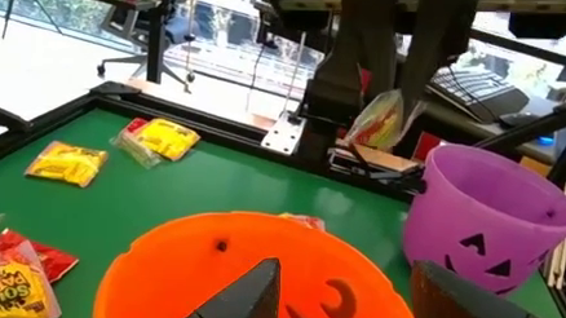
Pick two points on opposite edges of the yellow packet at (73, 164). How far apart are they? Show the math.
True size ≈ 7.7 cm
Opposite edges: (37, 157), (99, 170)
Apparent size = √((99 − 37)² + (170 − 157)²) = 63 px
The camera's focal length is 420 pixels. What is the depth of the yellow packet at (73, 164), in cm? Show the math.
Depth = focal length × true size / apparent size = 420 × 7.7 / 63 = 51.3 cm
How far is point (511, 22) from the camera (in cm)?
24.9
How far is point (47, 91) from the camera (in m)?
2.522
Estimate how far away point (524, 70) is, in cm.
321.0
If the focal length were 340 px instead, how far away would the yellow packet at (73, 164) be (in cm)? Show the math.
Depth = focal length × true size / apparent size = 340 × 7.7 / 63 = 41.6 cm
